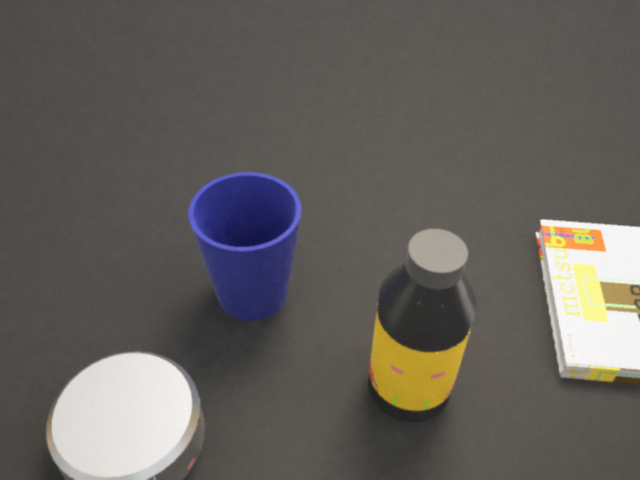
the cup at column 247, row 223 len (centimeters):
10
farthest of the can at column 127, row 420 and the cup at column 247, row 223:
cup
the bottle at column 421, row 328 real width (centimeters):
5
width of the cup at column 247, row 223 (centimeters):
6
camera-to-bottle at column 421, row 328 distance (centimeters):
35
